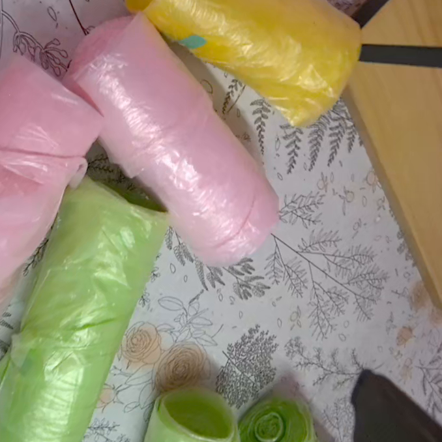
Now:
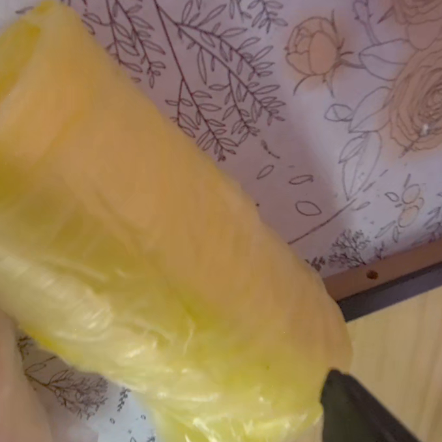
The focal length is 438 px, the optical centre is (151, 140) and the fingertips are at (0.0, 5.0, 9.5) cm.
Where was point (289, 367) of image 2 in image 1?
[337, 38]
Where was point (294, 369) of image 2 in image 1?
[341, 39]
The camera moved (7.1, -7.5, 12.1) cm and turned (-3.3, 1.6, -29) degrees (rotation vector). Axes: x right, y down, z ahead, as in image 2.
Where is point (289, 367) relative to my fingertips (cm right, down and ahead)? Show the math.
Same point in image 1: (337, 38)
Lens distortion: small, but non-square pixels can throw off triangulation
Depth ≈ 11.6 cm
Right of the camera ≈ 3.7 cm
Down from the camera ≈ 5.6 cm
From the fingertips = (right, down, depth) - fingertips = (3.7, 5.6, 11.6) - (0.0, 5.0, 9.5) = (3.7, 0.6, 2.1) cm
If I closed now, would that point be between the fingertips? no
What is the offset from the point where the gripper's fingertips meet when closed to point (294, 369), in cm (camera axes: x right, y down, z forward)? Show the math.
Same point in image 1: (341, 39)
Lens distortion: small, but non-square pixels can throw off triangulation
Depth ≈ 11.7 cm
Right of the camera ≈ 3.9 cm
Down from the camera ≈ 5.7 cm
From the fingertips = (right, down, depth) - fingertips = (3.9, 5.7, 11.7) - (0.0, 5.0, 9.5) = (3.9, 0.7, 2.2) cm
If I closed now, would that point be between the fingertips? no
